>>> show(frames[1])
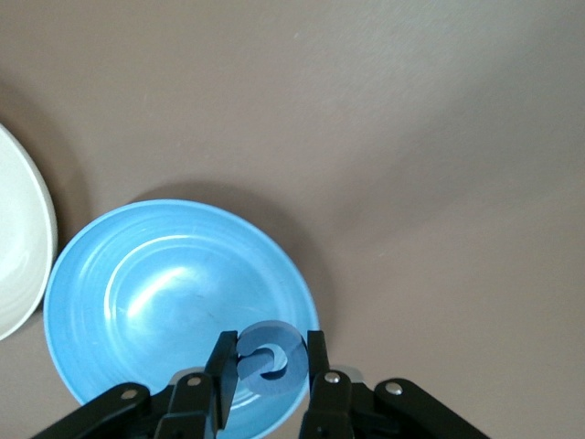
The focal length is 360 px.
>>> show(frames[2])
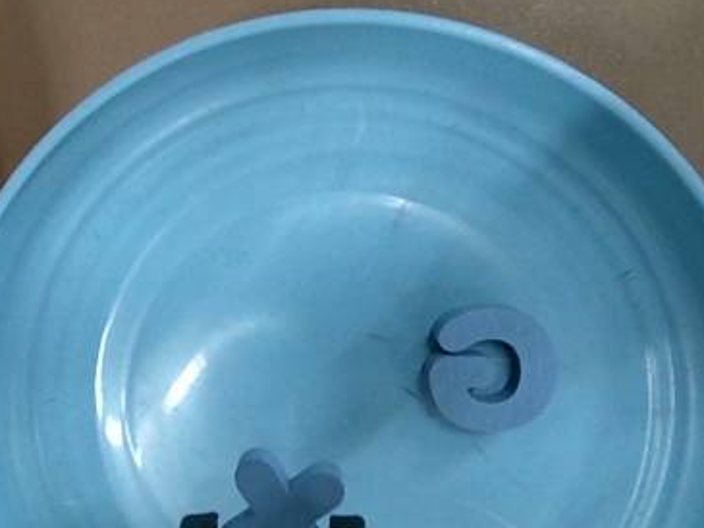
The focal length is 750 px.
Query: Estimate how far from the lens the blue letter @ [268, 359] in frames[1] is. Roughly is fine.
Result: About 6 inches
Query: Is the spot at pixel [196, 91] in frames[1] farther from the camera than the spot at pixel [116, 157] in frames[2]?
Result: Yes
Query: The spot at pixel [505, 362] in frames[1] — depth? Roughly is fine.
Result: About 11 inches
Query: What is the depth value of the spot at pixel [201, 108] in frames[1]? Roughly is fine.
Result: About 10 inches
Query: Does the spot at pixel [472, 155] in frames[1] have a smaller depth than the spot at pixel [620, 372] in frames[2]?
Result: No
